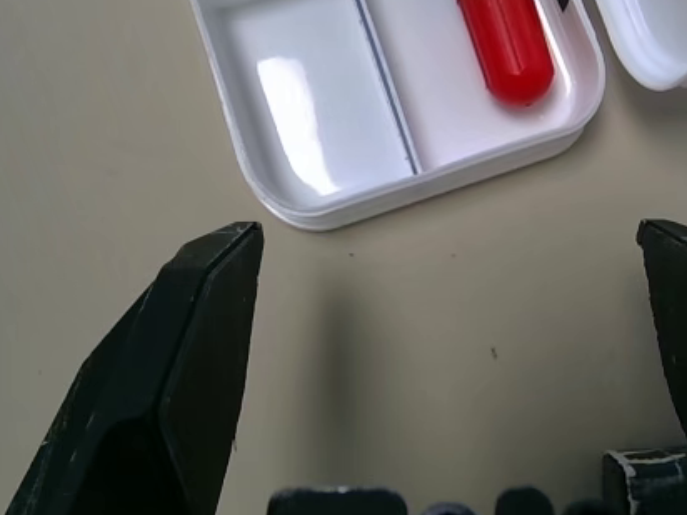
<question>What distance separates point column 189, row 159 from the camera? Report lengths in millimetres. Return JSON.</question>
<answer>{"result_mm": 161}</answer>
<question>How far is point column 362, row 389 to point column 32, row 375? Report lengths in millimetres. Return JSON.</question>
<answer>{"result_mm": 77}</answer>
<question>What's the depth of point column 265, row 139 in this frame? Report lengths in millimetres. Return JSON.</question>
<answer>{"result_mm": 156}</answer>
